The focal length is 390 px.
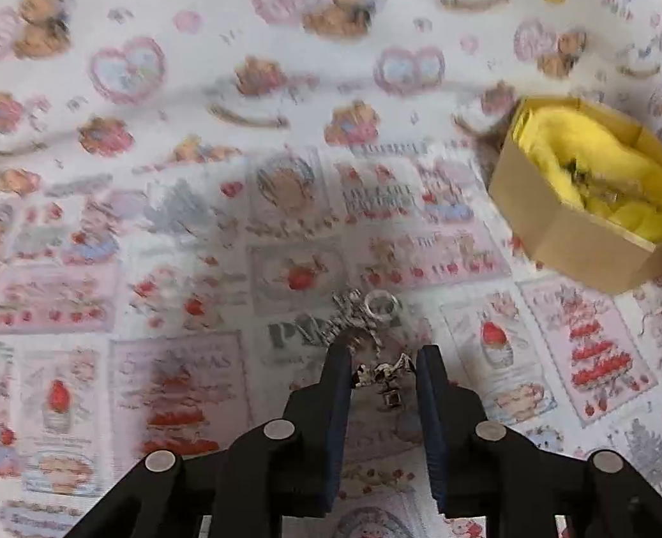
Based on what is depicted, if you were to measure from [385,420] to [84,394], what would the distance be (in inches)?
4.44

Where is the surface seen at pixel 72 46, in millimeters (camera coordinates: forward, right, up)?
(119, -113, 91)

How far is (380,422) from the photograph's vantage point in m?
0.128

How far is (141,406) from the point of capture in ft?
0.406

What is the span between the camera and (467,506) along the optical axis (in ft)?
0.203

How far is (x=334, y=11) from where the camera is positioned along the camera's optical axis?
138 mm

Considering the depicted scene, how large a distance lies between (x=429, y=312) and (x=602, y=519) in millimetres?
112

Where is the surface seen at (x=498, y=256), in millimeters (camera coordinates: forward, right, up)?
(174, 79, 5)

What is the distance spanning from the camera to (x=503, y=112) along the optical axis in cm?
20.2

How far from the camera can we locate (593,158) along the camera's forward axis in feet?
0.630

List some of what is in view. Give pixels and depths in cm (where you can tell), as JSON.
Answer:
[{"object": "box", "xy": [592, 205]}, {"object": "printed cloth", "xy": [62, 161], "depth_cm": 17.1}, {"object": "silver chain", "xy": [375, 339]}]

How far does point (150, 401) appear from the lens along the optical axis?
125 mm

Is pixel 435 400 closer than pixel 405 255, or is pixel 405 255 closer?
pixel 435 400

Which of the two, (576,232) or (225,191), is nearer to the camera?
(576,232)

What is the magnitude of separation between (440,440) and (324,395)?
0.101 feet

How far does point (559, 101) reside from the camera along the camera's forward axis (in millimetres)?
195

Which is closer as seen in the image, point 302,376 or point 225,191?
point 302,376

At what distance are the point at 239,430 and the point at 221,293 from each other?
0.181 feet
